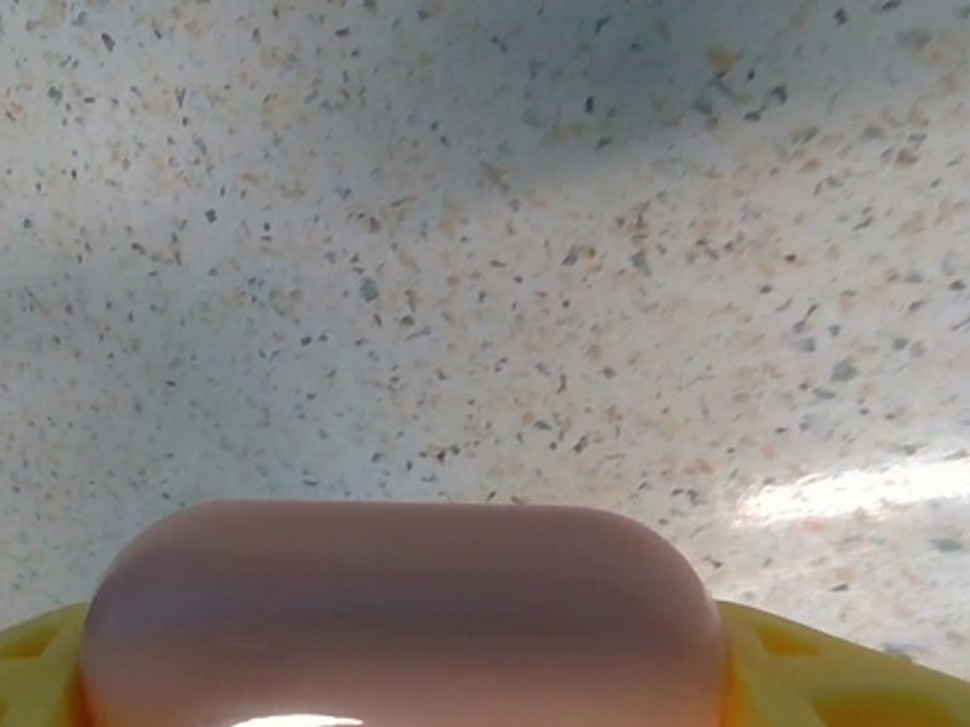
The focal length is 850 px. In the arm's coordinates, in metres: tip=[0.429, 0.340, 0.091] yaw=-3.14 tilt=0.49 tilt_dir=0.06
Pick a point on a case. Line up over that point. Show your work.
Case: at (402, 665)
Spot straight below the gripper: (406, 652)
Error right in the image ≈ 0.007 m
Error up in the image ≈ 0.017 m
Image right, in the arm's axes = (cos(yaw), sin(yaw)) = (cos(-3.14), sin(-3.14)) = (-1.000, -0.002)
Image up, in the arm's axes = (-sin(yaw), cos(yaw)) = (0.002, -1.000)
Move = error right · image right + error up · image up = 0.007 · (-1.000, -0.002) + 0.017 · (0.002, -1.000) = (-0.007, -0.017) m
Goal = tip + move = (0.429, 0.340) + (-0.007, -0.017) = (0.422, 0.323) m
Distance to move = √((-0.007)² + (-0.017)²) = 0.018 m
Already lined up (within 0.02 m)? 0.018 < 0.02, so yes
